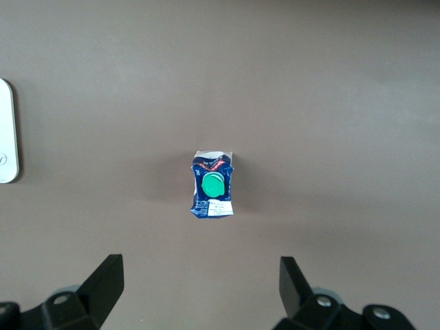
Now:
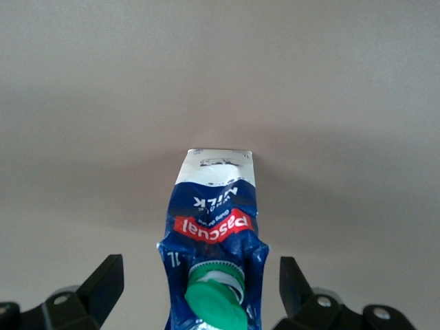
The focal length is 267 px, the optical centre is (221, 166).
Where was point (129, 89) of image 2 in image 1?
[166, 118]
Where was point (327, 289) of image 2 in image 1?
[283, 241]
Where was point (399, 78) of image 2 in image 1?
[307, 112]
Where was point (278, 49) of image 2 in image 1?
[243, 97]
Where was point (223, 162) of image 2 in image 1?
[216, 151]
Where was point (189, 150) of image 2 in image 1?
[197, 151]
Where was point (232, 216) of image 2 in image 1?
[219, 161]
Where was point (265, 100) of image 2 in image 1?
[238, 123]
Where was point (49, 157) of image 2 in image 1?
[117, 156]
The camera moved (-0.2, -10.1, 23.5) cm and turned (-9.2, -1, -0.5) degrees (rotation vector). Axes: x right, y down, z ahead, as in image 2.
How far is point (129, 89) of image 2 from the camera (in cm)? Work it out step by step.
In image 1: (166, 118)
Lens distortion: small
Corrected for the turn = (166, 118) rotated by (9.2, 1, 0.5) degrees = (169, 72)
Disparity in x = 169 - 129 = 40 px
Pixels from centre = 169 - 221 = -52 px
Depth = (focal length * move right - pixels from centre * move ahead) / disparity = (267 * (-0.2) - (-52) * 23.5) / 40 = (-53.4 - (-1222)) / 40 = 1168.6 / 40 = 29.2 cm
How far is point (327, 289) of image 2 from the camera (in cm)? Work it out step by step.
In image 1: (283, 241)
Lens distortion: small
Corrected for the turn = (283, 241) rotated by (9.2, 1, 0.5) degrees = (285, 197)
Disparity in y = 197 - 289 = -92 px
Pixels from centre = 197 - 166 = 31 px
Depth = (focal length * move down - pixels from centre * move ahead) / disparity = (267 * (-10.1) - 31 * 23.5) / (-92) = (-2696.7 - 728.5) / (-92) = -3425.2 / (-92) = 37.2 cm
